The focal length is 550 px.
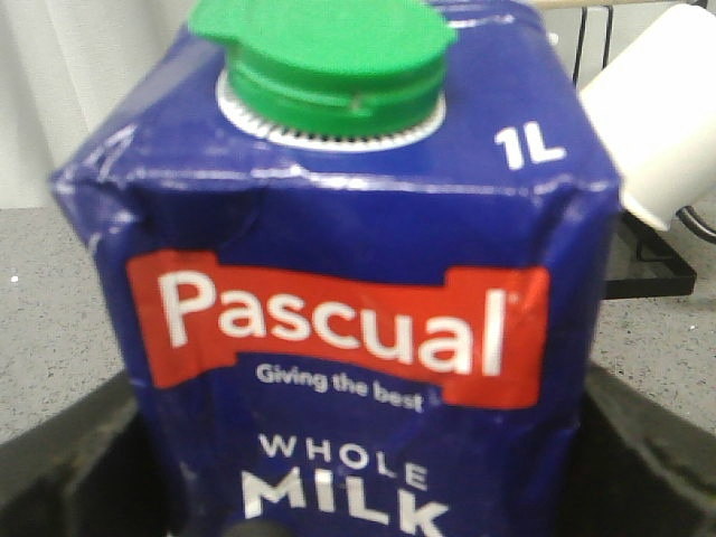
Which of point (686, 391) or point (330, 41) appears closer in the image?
point (330, 41)

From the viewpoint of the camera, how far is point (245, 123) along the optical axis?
0.215ft

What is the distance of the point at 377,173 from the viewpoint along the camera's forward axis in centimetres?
6.0

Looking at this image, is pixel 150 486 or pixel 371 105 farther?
pixel 150 486

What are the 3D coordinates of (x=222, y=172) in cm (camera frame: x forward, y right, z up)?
(6.0, -1.5, 0.8)

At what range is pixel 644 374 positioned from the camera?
0.294 m

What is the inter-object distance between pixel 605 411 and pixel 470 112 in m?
0.047

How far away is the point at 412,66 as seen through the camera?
6.1 centimetres

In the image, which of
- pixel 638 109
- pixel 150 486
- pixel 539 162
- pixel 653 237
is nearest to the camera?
pixel 539 162

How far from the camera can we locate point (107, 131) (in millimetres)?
67

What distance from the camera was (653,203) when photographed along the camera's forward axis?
288 millimetres

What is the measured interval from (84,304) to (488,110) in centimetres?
37.9

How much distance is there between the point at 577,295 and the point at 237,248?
0.039m

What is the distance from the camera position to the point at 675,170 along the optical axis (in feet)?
0.906

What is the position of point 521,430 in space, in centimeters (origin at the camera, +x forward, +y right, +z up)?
(7.2, 2.1, -2.4)

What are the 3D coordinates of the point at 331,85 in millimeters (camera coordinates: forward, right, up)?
(60, -3, 17)

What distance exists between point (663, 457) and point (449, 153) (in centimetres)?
4.6

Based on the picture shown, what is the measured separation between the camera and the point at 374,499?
82 mm

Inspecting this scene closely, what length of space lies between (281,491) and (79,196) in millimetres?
52

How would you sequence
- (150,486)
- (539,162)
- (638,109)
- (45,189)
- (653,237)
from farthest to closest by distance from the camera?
(45,189) > (653,237) > (638,109) > (150,486) > (539,162)

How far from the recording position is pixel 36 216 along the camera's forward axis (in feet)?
1.664

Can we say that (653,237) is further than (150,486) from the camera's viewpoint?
Yes
